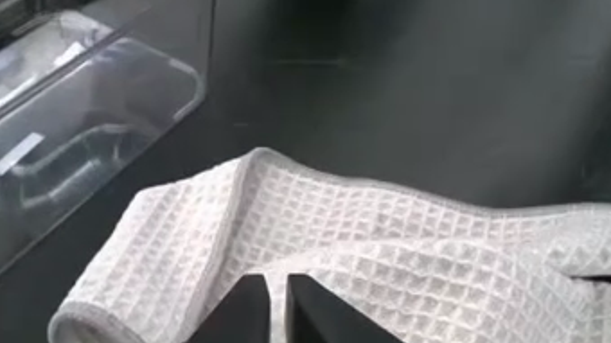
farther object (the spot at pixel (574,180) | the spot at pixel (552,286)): the spot at pixel (574,180)
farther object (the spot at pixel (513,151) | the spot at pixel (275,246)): the spot at pixel (513,151)
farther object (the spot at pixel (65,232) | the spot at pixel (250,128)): the spot at pixel (250,128)
